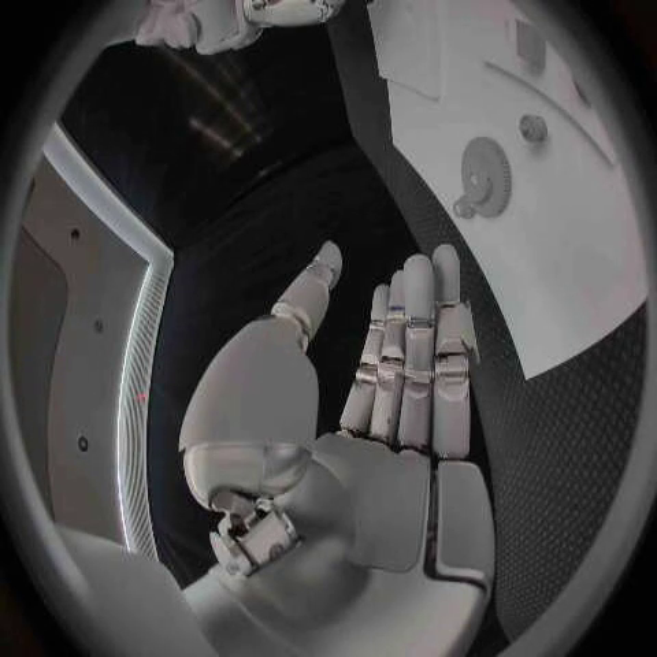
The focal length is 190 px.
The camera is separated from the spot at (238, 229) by 1211 millimetres.
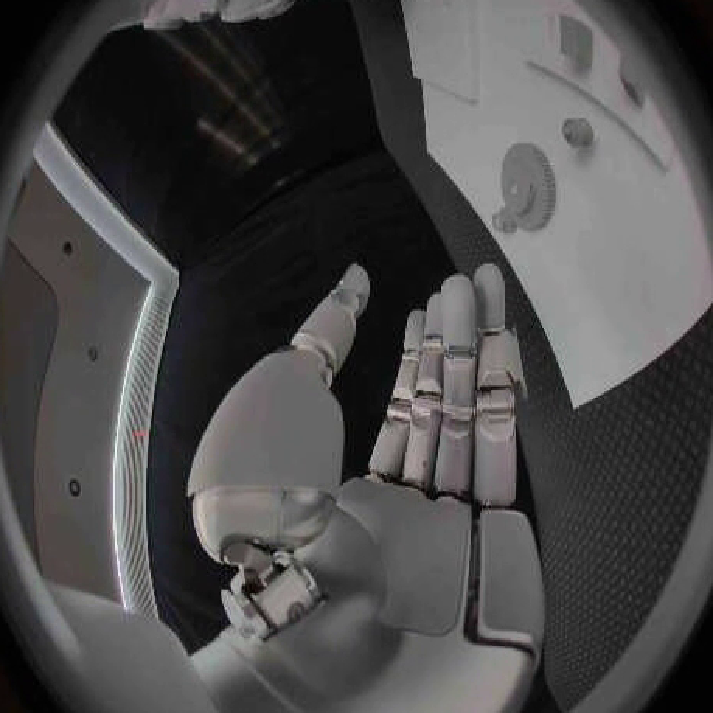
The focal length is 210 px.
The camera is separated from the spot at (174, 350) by 1260 millimetres.
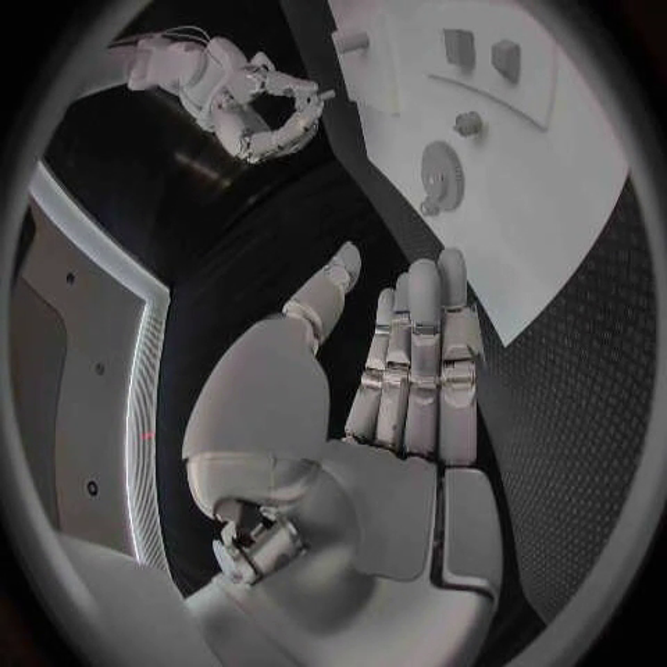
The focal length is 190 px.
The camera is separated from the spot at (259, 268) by 1111 millimetres.
